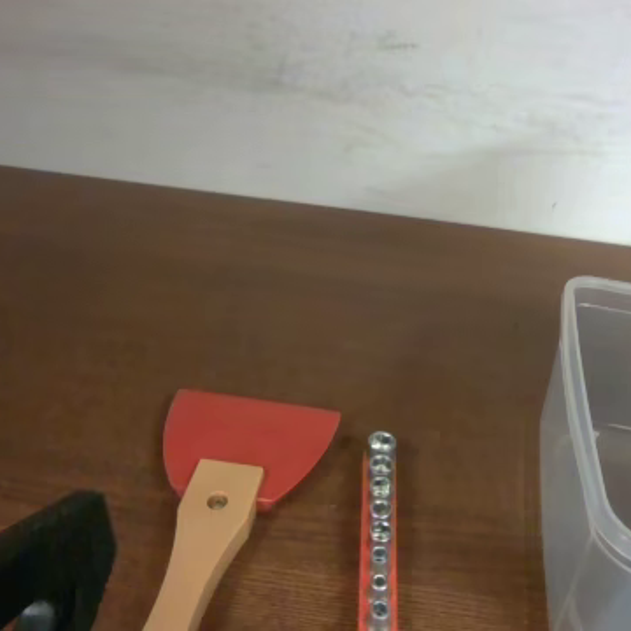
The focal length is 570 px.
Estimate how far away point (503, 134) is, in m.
0.570
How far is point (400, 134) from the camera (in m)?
0.579
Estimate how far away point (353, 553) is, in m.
0.275
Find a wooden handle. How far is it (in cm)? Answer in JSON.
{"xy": [218, 500], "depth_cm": 27.5}
